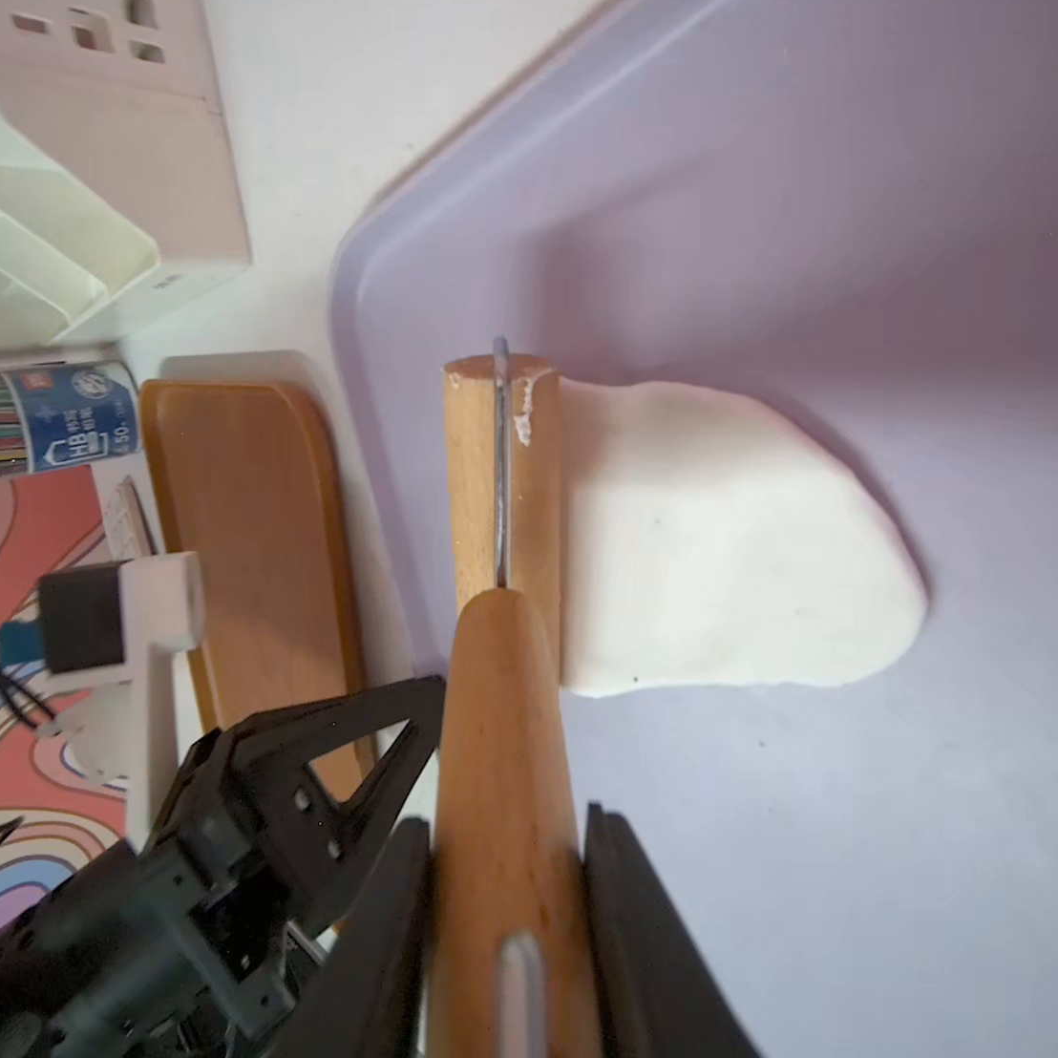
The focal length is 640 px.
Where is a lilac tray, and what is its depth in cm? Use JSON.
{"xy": [1021, 188], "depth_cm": 11.7}
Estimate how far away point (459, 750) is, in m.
0.093
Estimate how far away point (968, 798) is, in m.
0.144
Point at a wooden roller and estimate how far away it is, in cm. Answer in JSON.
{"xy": [505, 829], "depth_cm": 7.8}
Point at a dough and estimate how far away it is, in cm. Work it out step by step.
Pixel: (741, 570)
Edges: (744, 397), (744, 684)
Apparent size = 684 - 397 = 287 px
Real size ~ 7.3 cm
Distance from the camera = focal length * real size / apparent size = 640 * 7.3 / 287 = 16.3 cm
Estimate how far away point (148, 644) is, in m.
0.223
